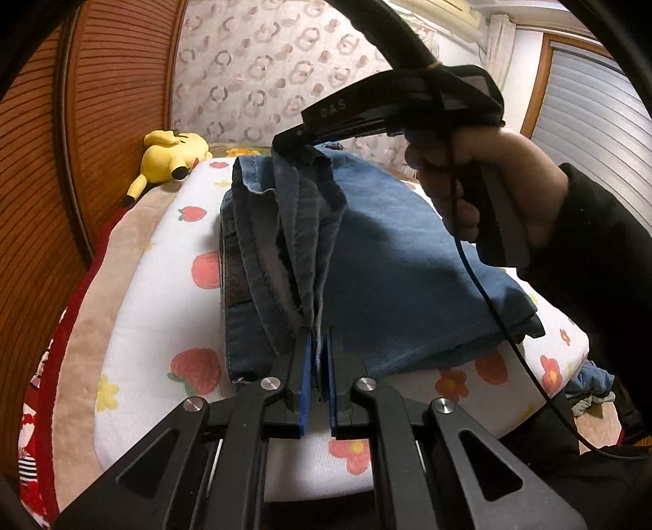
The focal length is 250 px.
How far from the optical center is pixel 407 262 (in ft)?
0.642

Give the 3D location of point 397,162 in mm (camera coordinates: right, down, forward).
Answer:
(712, -1004, 2046)

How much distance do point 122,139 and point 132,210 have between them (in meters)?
0.280

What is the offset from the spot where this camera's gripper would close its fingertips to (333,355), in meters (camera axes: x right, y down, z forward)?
(0.006, -0.002, -0.033)

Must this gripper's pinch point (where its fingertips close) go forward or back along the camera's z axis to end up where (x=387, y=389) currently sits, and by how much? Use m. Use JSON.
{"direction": "back", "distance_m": 0.056}

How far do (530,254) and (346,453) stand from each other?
16.8 centimetres

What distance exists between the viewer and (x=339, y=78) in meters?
1.561

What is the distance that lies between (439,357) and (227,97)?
6.971ft

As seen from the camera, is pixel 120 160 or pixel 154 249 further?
pixel 120 160

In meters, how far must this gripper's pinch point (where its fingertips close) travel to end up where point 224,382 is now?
0.064

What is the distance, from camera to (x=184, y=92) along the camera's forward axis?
1.388 meters

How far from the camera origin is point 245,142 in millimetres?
1806

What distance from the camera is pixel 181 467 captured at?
41 millimetres

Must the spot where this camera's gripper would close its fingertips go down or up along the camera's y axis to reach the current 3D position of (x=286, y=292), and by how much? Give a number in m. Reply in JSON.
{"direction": "up", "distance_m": 0.023}

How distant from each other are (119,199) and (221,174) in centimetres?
60.7

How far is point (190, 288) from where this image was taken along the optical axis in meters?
0.177

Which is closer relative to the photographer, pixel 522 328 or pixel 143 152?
pixel 522 328

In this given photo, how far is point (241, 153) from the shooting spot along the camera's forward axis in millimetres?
1122

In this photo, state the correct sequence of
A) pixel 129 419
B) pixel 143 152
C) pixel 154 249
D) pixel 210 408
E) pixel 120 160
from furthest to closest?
pixel 143 152 > pixel 120 160 > pixel 154 249 > pixel 129 419 > pixel 210 408

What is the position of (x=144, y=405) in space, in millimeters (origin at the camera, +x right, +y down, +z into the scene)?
(-102, 77, 105)

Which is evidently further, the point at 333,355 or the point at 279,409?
the point at 333,355

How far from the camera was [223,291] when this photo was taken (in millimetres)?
178

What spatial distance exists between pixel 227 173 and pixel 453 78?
336 mm

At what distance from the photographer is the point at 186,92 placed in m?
1.390

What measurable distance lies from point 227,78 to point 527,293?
2.148 m

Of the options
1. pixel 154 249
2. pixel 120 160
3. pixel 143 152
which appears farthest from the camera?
pixel 143 152

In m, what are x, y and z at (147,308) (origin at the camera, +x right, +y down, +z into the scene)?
(-0.126, 0.026, 0.152)
